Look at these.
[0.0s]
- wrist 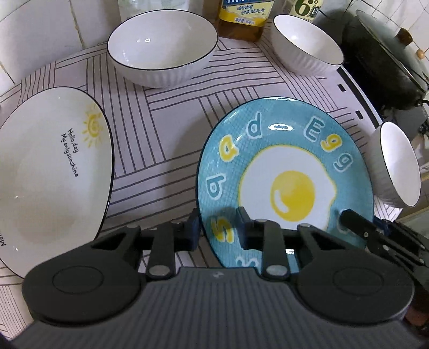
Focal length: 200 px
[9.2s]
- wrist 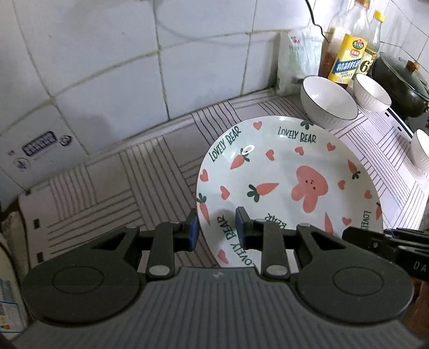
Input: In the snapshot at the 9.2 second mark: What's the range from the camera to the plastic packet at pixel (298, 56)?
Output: Around 29.8 cm.
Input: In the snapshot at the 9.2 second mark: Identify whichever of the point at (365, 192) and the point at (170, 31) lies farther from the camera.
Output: The point at (170, 31).
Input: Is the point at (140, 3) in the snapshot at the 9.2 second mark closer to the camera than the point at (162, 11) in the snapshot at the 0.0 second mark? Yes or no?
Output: Yes.
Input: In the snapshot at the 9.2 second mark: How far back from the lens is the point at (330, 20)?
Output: Around 30.0 cm.
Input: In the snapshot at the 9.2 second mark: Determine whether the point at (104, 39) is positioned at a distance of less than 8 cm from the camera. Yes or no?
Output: No.
